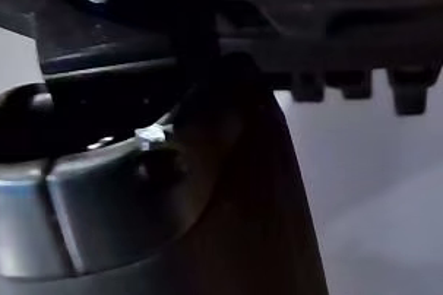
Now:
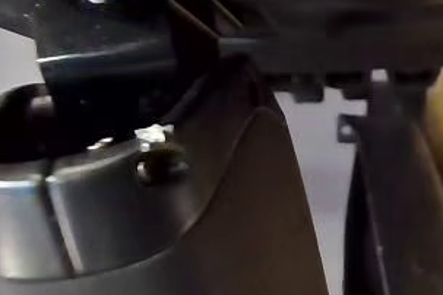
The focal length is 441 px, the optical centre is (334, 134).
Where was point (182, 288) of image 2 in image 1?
on the gripper
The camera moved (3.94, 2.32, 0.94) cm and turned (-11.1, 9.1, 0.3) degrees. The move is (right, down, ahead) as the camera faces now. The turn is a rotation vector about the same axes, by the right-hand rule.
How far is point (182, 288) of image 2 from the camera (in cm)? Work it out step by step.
In image 1: it moves with the camera, so can't triangulate
Estimated depth ≈ 5.6 cm
